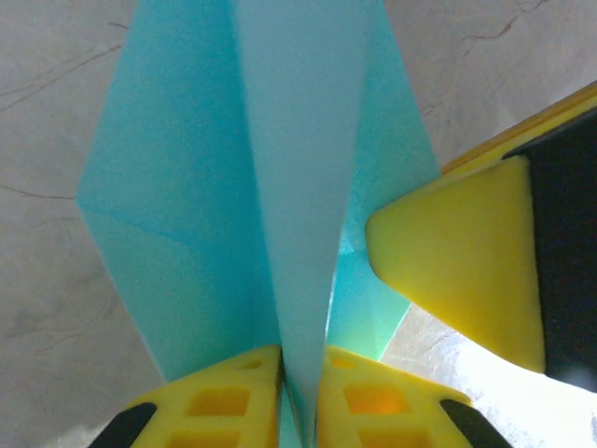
Which one's nearer, the surface at (391, 406) or the surface at (133, 377)? the surface at (391, 406)
Find the depth of the surface at (456, 75). Report lengths in inches. Roughly is fine. 5 inches
Quick one: the surface at (18, 173) nearer the lens than the surface at (391, 19)? Reply YES or NO. YES
How much distance separates the camera from the surface at (152, 255) (inches)? Roughly is fine. 4 inches
How far away does the surface at (228, 334) sit from the point where this was shot (inches)? Roughly is fine. 4 inches
What's the length of the vector from the surface at (456, 75) to the surface at (391, 406) (inches)? Roughly is fine. 4 inches
